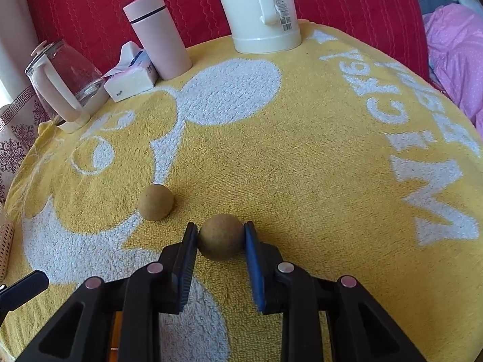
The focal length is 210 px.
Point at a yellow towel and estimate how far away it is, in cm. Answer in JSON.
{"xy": [353, 167], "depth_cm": 12.8}
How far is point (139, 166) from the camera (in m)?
0.199
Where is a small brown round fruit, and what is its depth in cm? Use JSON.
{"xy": [221, 238], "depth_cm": 10.7}
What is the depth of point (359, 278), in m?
0.086
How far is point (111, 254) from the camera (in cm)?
14.6
